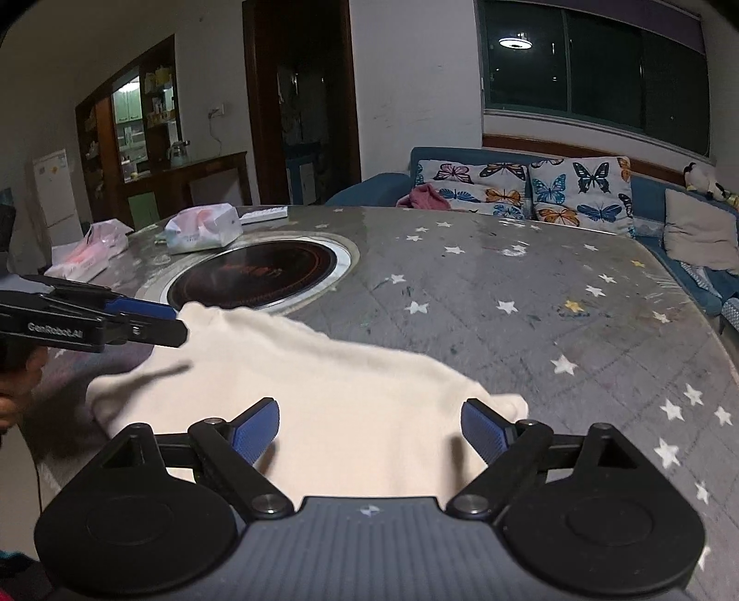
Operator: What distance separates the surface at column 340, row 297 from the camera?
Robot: 13.9 inches.
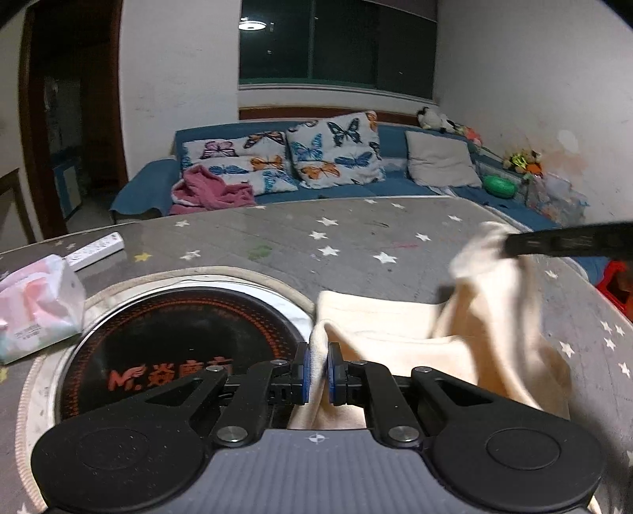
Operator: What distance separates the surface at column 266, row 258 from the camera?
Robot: 14.0 inches.
